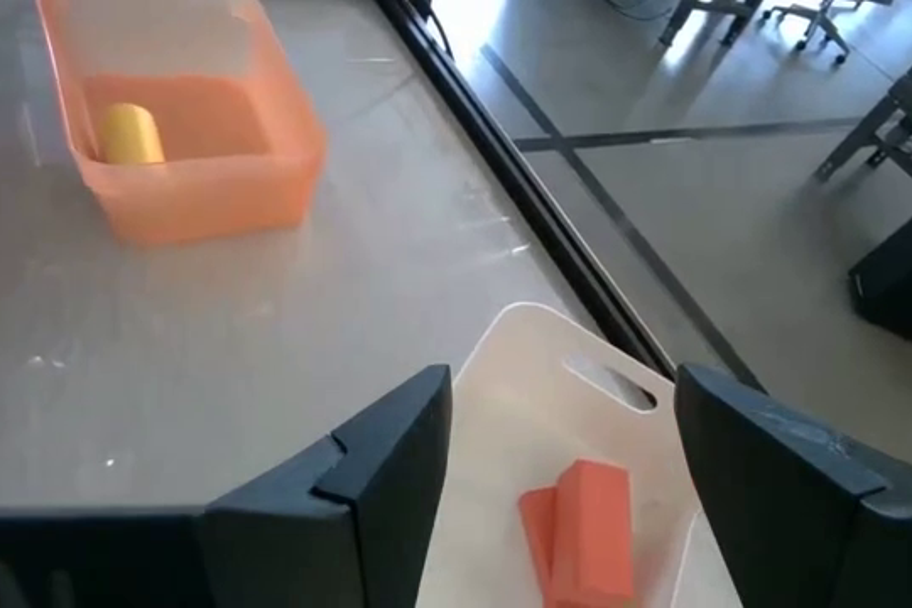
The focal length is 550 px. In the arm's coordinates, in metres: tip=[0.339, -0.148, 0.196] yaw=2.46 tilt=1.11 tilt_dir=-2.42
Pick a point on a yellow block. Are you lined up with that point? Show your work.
Yellow block: pixel (129, 134)
Going straight down, the gripper lands: below the image
Gap right in the image ≈ -0.209 m
Gap up in the image ≈ 0.230 m
Image right, in the arm's axes = (cos(yaw), sin(yaw)) = (cos(2.46), sin(2.46)) = (-0.777, 0.630)
Image up, in the arm's axes = (-sin(yaw), cos(yaw)) = (-0.630, -0.777)
Move = gap right × image right + gap up × image up = -0.209 × (-0.777, 0.630) + 0.230 × (-0.630, -0.777) = (0.017, -0.310) m
New position = tip + move = (0.339, -0.148) + (0.017, -0.310) = (0.356, -0.458) m
Length of the move = √(0.017² + (-0.310)²) = 0.310 m
Lined up (within 0.02 m)? 0.310 ≥ 0.02, so no
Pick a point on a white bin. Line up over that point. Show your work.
White bin: pixel (541, 419)
Going straight down, the gripper lands: below the image
Gap right in the image ≈ 0.062 m
Gap up in the image ≈ 0.103 m
Image right, in the arm's axes = (cos(yaw), sin(yaw)) = (cos(2.46), sin(2.46)) = (-0.777, 0.630)
Image up, in the arm's axes = (-sin(yaw), cos(yaw)) = (-0.630, -0.777)
Move = gap right × image right + gap up × image up = 0.062 × (-0.777, 0.630) + 0.103 × (-0.630, -0.777) = (-0.113, -0.041) m
New position = tip + move = (0.339, -0.148) + (-0.113, -0.041) = (0.226, -0.189) m
Length of the move = √((-0.113)² + (-0.041)²) = 0.120 m
Lined up to begin with (within 0.02 m)? 0.120 ≥ 0.02, so no
